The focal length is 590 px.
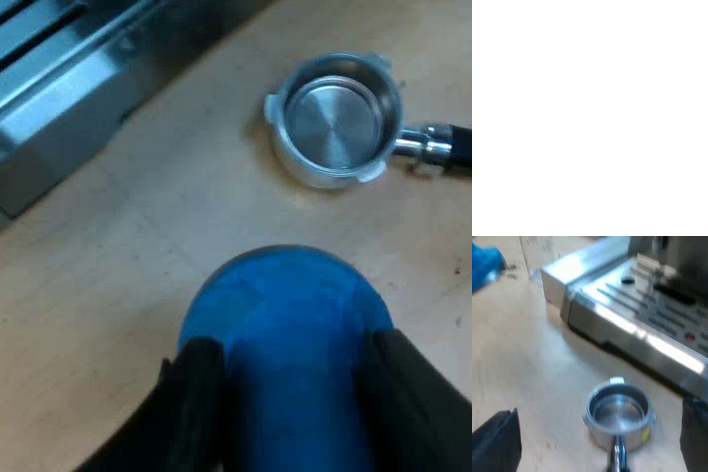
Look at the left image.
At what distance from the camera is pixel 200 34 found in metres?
0.276

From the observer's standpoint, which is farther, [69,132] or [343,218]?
[343,218]

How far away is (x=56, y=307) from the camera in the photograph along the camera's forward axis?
287 millimetres

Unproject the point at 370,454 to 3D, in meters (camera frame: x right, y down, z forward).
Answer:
(0.022, 0.035, 0.095)

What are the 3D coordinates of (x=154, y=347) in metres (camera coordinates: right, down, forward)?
(-0.039, 0.054, 0.288)

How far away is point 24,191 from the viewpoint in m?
0.262

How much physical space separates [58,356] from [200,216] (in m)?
0.094

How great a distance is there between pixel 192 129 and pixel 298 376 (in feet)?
0.737

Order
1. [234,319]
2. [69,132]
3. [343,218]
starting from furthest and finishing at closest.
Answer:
[343,218]
[69,132]
[234,319]

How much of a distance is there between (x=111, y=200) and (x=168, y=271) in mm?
45

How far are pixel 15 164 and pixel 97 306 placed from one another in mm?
78

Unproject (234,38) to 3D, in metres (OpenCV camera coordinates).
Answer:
(-0.001, -0.105, 0.323)

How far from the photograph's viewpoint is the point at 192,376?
0.323 feet

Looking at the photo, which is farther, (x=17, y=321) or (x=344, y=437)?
(x=17, y=321)

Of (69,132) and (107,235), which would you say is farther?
(107,235)

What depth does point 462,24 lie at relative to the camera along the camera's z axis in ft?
1.114

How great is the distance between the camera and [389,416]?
0.093 metres

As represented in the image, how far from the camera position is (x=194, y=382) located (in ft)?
0.318

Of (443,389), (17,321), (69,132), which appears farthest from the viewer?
(17,321)

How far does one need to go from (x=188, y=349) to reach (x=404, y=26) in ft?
0.933

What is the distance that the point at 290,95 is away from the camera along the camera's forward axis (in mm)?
286

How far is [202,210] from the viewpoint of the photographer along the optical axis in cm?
30.3

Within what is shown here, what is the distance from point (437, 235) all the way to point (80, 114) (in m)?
0.188
